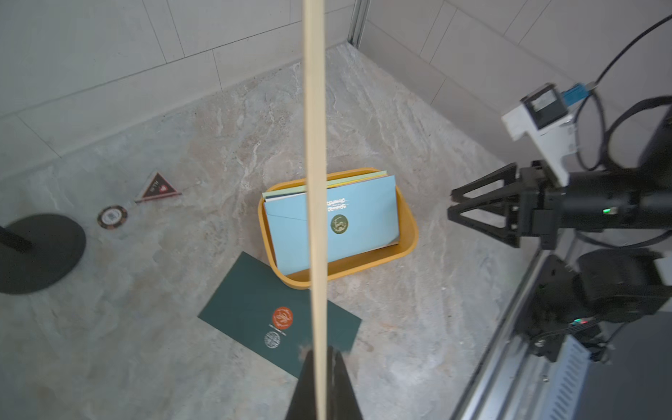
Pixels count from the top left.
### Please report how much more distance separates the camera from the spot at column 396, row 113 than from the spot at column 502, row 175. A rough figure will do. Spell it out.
thirty centimetres

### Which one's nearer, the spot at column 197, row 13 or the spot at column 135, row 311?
the spot at column 135, row 311

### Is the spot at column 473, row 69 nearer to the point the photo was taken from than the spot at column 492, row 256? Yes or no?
no

